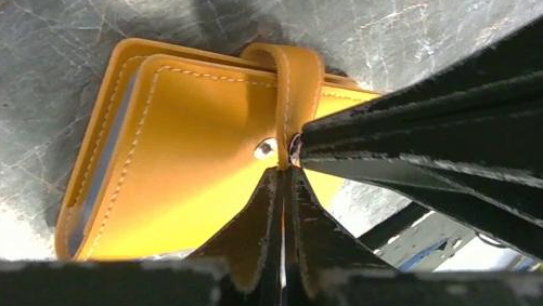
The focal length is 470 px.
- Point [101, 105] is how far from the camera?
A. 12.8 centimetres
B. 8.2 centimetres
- A
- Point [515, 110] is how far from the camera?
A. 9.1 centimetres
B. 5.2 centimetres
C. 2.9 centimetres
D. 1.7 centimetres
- A
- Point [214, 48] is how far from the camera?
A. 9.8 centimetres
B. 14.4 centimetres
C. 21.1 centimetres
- B
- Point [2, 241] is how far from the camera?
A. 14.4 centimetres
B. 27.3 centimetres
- A
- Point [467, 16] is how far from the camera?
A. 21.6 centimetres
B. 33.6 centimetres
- A
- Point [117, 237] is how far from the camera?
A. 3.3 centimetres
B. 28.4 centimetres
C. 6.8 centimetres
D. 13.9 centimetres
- D
